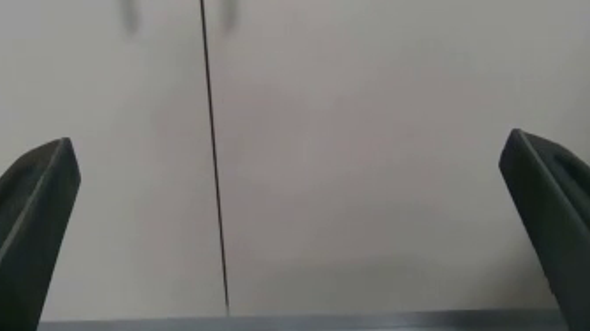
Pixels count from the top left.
Input: Compare the depth of the spot at pixel <316, 39> and the spot at pixel <104, 312>; which is closer to the camera? Reply in plain English.
Output: The closer one is the spot at pixel <316, 39>.
Input: How far does the camera sit from the spot at pixel <50, 97>? Roughly is fine. Reply in plain English.
Output: 46 centimetres, roughly.
Input: Camera-to-spot at pixel <85, 50> range? Roughly is fine. Reply in plain English.
Output: Approximately 44 centimetres.
Input: Ranking the spot at pixel <303, 71> and the spot at pixel <145, 249> by distance from the camera, which comes out farther? Reply in plain English.
Output: That would be the spot at pixel <145, 249>.
Input: What's the camera depth reading for the spot at pixel <73, 117>? Roughly is fine. Reply in plain English.
Output: The spot at pixel <73, 117> sits about 48 centimetres away.
